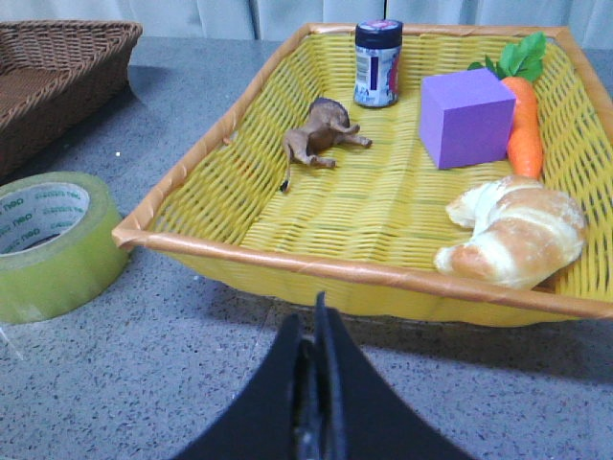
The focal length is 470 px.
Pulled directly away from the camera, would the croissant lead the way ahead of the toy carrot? no
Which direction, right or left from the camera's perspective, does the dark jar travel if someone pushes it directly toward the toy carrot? right
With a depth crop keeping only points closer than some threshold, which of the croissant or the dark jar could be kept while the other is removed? the croissant
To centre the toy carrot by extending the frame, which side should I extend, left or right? right
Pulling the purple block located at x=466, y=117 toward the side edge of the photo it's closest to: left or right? right
